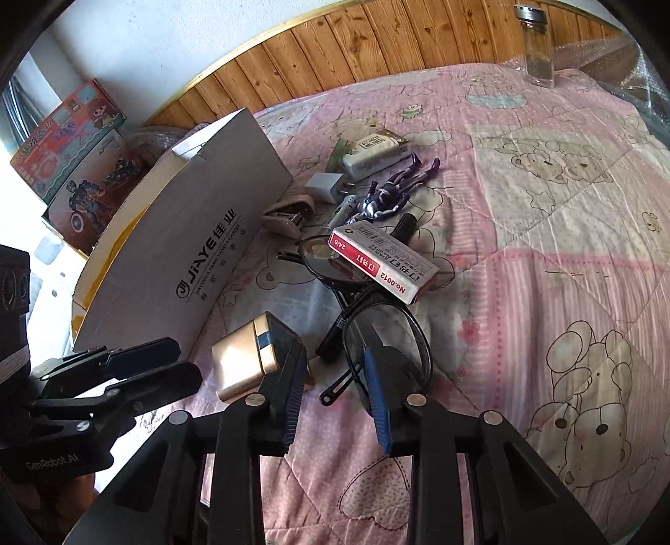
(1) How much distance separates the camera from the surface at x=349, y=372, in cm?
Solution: 16.0
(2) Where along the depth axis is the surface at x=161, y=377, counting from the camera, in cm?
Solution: 9.7
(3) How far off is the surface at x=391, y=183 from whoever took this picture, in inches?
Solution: 9.1
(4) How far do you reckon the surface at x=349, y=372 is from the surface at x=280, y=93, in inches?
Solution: 28.8
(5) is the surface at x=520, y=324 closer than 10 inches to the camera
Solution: yes
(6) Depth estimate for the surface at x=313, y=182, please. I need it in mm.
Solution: 267
